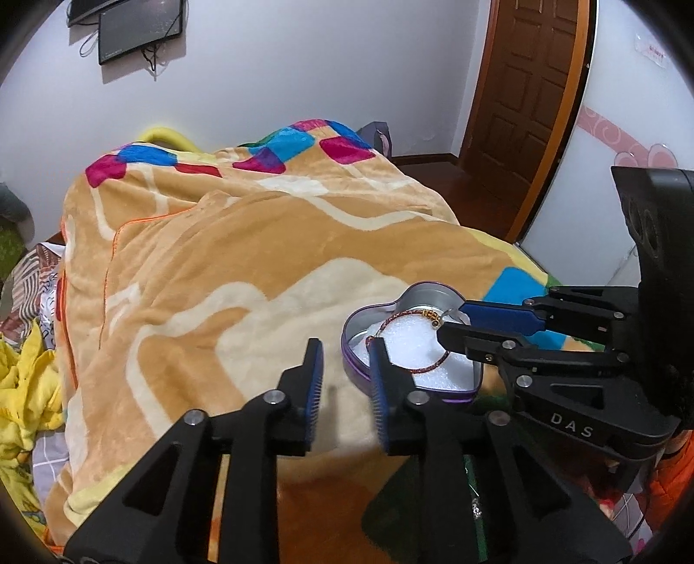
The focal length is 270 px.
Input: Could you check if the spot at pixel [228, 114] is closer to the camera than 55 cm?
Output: No.
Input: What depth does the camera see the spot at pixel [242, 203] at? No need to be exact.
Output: Roughly 27 cm.
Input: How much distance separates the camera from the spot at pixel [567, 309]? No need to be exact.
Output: Roughly 12 cm.
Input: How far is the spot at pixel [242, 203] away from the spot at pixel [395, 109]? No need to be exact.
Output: Roughly 159 cm.
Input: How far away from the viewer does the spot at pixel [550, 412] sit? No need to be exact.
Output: Roughly 7 cm.
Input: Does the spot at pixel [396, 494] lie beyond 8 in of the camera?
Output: No.
